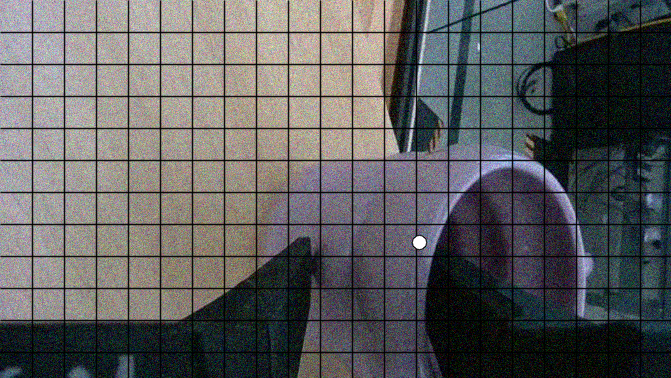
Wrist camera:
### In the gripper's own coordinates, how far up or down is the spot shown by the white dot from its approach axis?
up 1.5 centimeters

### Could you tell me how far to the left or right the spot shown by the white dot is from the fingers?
right 1.1 centimeters

